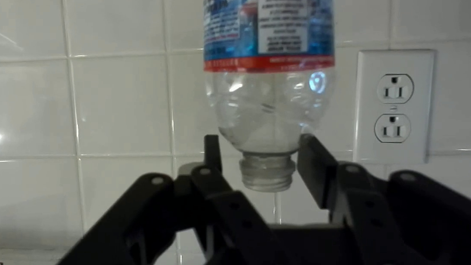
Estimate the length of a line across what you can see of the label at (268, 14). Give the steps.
Real span: about 5.7 cm
Opposite edges: (204, 16), (332, 14)
Apparent span = sqrt((332 - 204)^2 + (16 - 14)^2) = 128 px
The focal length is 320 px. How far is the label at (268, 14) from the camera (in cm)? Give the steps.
Depth = focal length * real span / apparent span = 320 * 5.7 / 128 = 14.2 cm
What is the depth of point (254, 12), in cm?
13.2
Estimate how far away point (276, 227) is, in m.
0.097
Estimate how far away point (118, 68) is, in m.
0.331
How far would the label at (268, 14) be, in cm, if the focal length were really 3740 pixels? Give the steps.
Depth = focal length * real span / apparent span = 3740 * 5.7 / 128 = 166.5 cm
